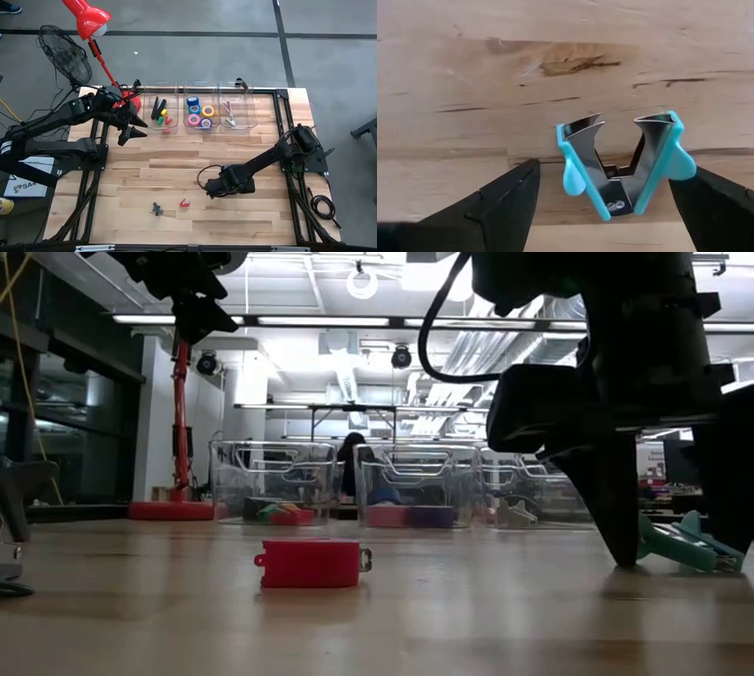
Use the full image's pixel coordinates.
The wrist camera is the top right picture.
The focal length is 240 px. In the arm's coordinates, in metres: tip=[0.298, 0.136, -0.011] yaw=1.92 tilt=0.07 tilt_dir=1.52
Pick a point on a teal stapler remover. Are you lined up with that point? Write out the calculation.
Teal stapler remover: pixel (622, 171)
Spot straight below the gripper: (608, 167)
Error right in the picture ≈ 0.007 m
Error up in the picture ≈ -0.004 m
Picture right, in the arm's axes = (cos(yaw), sin(yaw)) = (cos(1.92), sin(1.92)) = (-0.342, 0.940)
Picture up, in the arm's axes = (-sin(yaw), cos(yaw)) = (-0.940, -0.342)
Move = error right * picture right + error up * picture up = 0.007 * (-0.342, 0.940) + (-0.004) * (-0.940, -0.342) = (0.001, 0.008) m
Target = tip + move = (0.298, 0.136) + (0.001, 0.008) = (0.299, 0.144) m
Distance to move = sqrt(0.001^2 + 0.008^2) = 0.008 m
Lined up (within 0.02 m)? 0.008 < 0.02, so yes
